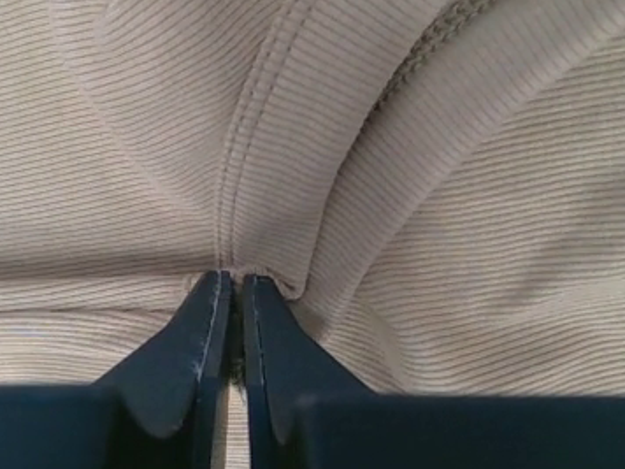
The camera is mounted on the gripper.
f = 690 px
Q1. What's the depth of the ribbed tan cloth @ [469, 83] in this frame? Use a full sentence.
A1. The distance from the camera to the ribbed tan cloth comes out to 12.9 cm.

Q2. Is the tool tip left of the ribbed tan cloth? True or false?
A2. true

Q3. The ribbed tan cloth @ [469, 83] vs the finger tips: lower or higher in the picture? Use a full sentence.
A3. In the picture, the ribbed tan cloth @ [469, 83] appears higher than the finger tips.

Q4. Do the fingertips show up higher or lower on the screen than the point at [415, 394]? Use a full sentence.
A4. In the picture, the fingertips appear higher than the point at [415, 394].

